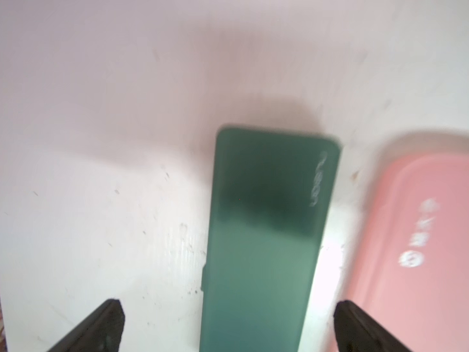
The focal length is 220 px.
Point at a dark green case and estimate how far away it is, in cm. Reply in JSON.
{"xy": [275, 170], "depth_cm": 11.9}
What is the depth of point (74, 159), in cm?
17.1
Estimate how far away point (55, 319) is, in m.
0.217
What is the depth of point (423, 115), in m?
0.123
